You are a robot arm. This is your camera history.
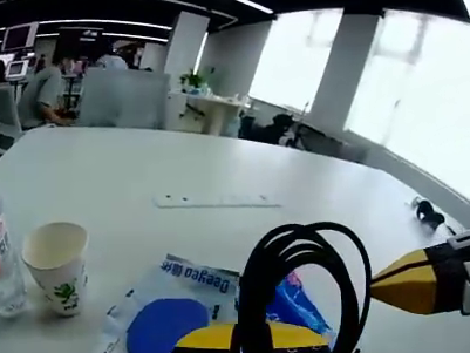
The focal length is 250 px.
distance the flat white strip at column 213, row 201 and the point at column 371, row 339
0.39 meters.
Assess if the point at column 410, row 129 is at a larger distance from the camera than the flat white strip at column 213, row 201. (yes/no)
Yes.
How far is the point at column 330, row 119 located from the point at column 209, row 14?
4.12 meters.
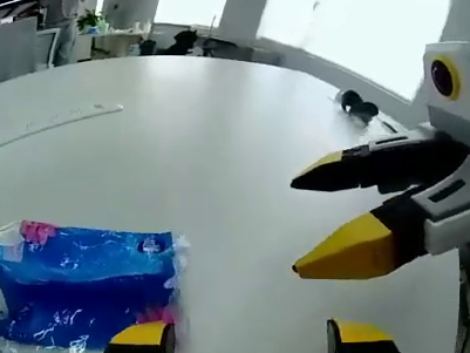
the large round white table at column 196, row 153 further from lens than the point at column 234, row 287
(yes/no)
Yes.
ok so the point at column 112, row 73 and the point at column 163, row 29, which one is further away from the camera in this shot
The point at column 163, row 29.
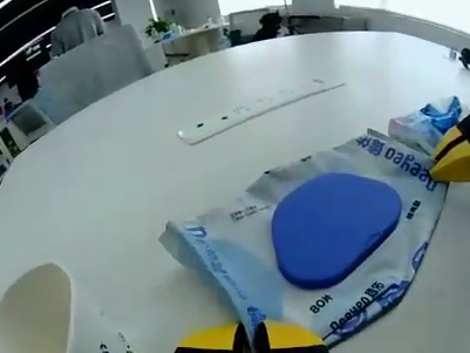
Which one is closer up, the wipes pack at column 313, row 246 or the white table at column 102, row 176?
The wipes pack.
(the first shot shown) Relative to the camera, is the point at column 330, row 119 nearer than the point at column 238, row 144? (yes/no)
No.
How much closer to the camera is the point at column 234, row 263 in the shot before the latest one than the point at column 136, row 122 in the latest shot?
0.22 meters.
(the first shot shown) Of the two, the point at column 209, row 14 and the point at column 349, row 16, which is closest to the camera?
The point at column 349, row 16.
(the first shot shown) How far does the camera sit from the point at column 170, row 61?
5.11 meters.
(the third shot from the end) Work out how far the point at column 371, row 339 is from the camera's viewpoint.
0.25 meters.
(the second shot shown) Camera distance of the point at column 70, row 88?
0.45 meters.
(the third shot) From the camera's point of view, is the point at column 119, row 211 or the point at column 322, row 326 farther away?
The point at column 119, row 211.
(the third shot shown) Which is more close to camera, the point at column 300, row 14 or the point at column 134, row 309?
The point at column 134, row 309.
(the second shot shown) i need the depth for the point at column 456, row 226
0.07 meters.
